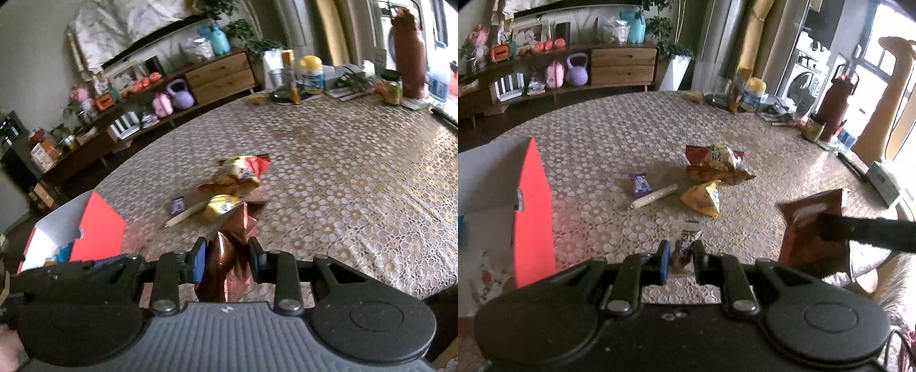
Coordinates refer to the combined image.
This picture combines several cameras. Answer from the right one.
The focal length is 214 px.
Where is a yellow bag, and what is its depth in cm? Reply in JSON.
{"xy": [704, 199], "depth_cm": 30.3}
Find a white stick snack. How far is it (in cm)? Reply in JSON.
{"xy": [656, 195], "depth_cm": 31.1}
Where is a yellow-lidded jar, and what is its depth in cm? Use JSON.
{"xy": [754, 94], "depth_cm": 57.9}
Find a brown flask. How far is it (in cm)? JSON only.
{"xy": [835, 108], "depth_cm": 55.9}
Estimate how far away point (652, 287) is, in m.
0.230
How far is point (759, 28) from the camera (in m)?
1.242
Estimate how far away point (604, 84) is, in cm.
139.5
